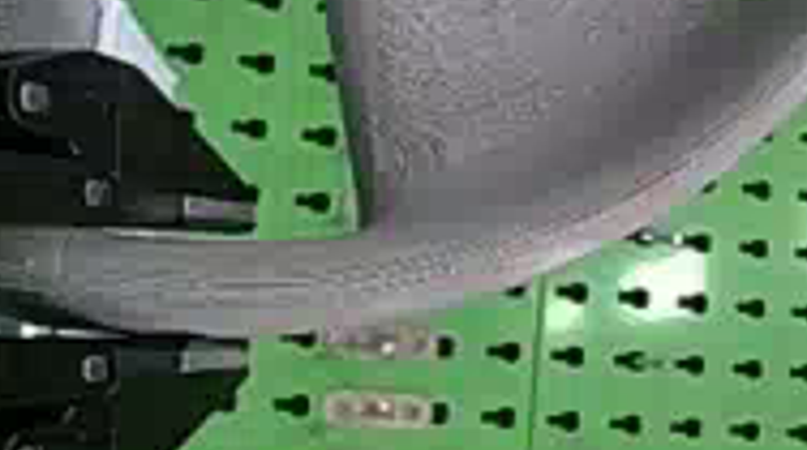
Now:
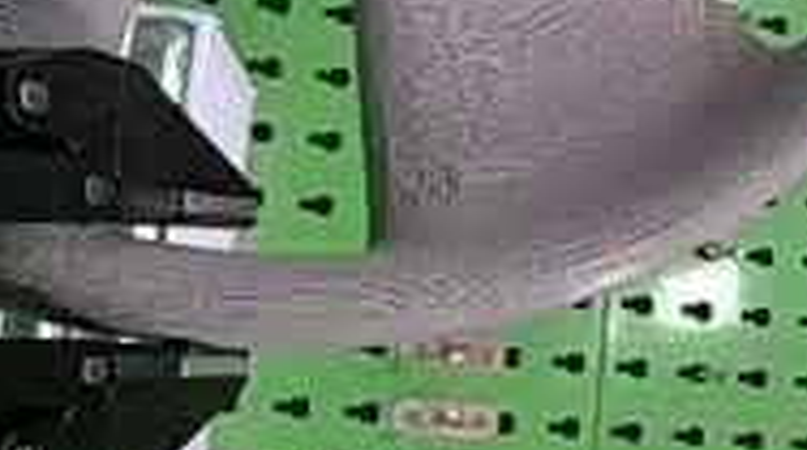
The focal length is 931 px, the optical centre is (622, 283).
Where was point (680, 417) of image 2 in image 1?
[617, 405]
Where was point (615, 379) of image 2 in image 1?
[552, 367]
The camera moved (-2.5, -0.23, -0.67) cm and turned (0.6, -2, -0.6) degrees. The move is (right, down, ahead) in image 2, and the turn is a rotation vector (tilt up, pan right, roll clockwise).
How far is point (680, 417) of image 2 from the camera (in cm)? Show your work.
Match in image 1: (617, 405)
Lens distortion: small
Corrected for the turn = (617, 405) rotated by (-0.6, 2, 0.6) degrees = (648, 415)
Disparity in x = 648 − 680 = -32 px
Pixels from centre = 648 − 622 = 26 px
Depth = (focal length × move right − pixels from centre × move ahead) / disparity = (931 × (-2.5) − 26 × (-0.67)) / (-32) = (-2327.5 − (-17.42)) / (-32) = -2310.08 / (-32) = 72.2 cm
